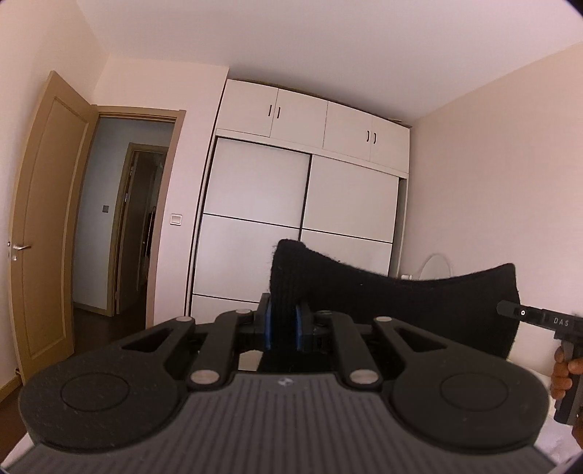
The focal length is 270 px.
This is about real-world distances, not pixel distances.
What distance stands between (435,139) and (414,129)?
37.7 cm

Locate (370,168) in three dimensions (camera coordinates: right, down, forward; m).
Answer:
(0.744, -0.614, 2.379)

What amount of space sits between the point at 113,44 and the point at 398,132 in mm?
2768

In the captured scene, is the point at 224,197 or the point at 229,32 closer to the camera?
the point at 229,32

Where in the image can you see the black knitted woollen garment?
(401, 303)

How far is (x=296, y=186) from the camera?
7.411 feet

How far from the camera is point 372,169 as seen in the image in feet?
7.83

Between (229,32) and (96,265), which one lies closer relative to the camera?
(229,32)

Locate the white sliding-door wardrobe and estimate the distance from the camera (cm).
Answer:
[298, 204], 226.6 cm

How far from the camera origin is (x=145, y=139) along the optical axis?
8.006 ft

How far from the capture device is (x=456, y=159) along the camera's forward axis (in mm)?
1837

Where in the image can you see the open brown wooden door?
[47,226]

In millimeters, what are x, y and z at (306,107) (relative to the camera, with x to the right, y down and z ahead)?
(151, -1123, 2216)

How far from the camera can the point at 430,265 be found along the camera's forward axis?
200.7 cm

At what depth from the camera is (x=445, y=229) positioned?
1.90 meters

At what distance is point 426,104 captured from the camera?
6.760ft

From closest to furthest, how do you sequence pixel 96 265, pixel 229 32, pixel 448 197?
pixel 229 32, pixel 448 197, pixel 96 265

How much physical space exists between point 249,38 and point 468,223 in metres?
2.08

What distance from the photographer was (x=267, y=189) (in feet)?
7.24

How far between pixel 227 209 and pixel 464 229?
1.83 metres
